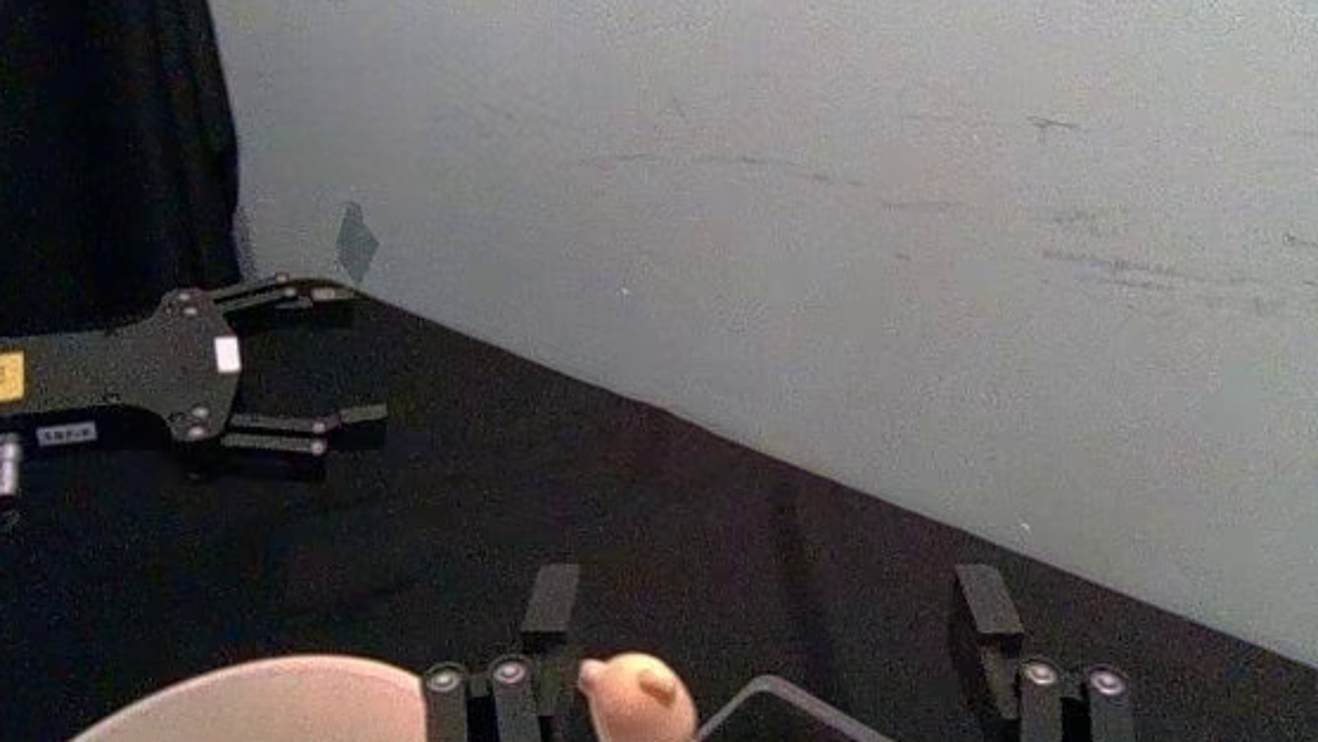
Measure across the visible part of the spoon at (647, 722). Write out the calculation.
Actual size ≈ 1.9 cm
Edges: (599, 739), (695, 707)
Size in the image = √((695 − 599)² + (739 − 707)²) = 101 px
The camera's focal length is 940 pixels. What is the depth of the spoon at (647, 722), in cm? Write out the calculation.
Distance from the camera = focal length × actual size / size in the image = 940 × 1.9 / 101 = 17.7 cm
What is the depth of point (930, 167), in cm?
46.7
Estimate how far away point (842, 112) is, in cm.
48.9
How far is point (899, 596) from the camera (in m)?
0.443
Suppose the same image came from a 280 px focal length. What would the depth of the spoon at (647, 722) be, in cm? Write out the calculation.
Distance from the camera = focal length × actual size / size in the image = 280 × 1.9 / 101 = 5.3 cm
